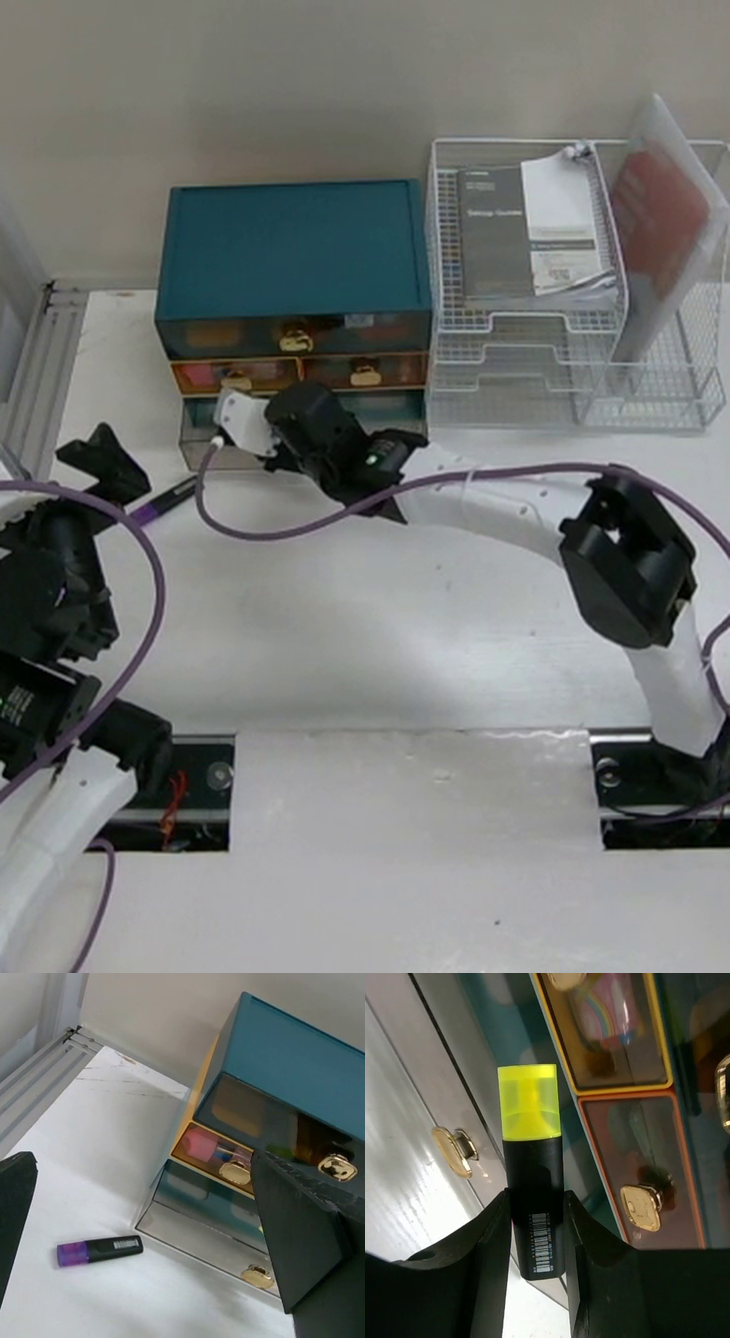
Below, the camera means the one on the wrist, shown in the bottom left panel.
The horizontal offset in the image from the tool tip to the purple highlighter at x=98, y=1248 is 6.1 centimeters to the left.
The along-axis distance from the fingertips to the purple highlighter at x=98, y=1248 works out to 7.1 centimeters.
